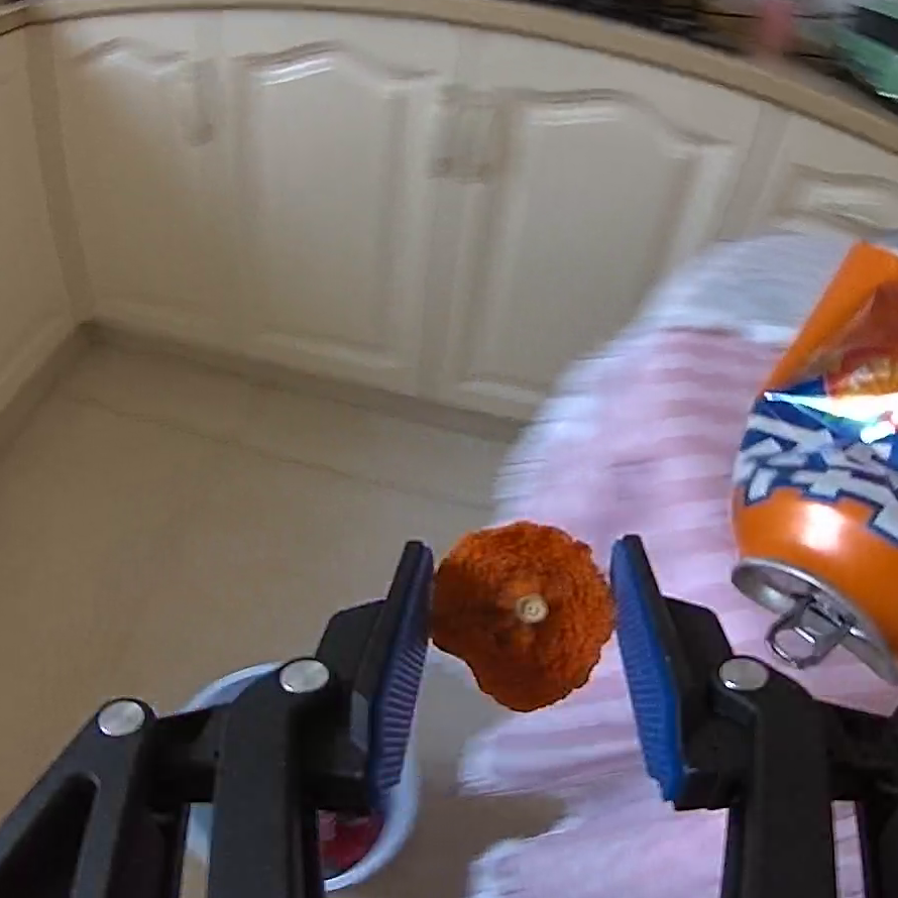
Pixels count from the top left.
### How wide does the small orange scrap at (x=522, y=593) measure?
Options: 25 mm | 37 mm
37 mm

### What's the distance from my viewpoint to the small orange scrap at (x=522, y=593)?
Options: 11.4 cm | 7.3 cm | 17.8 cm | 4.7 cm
11.4 cm

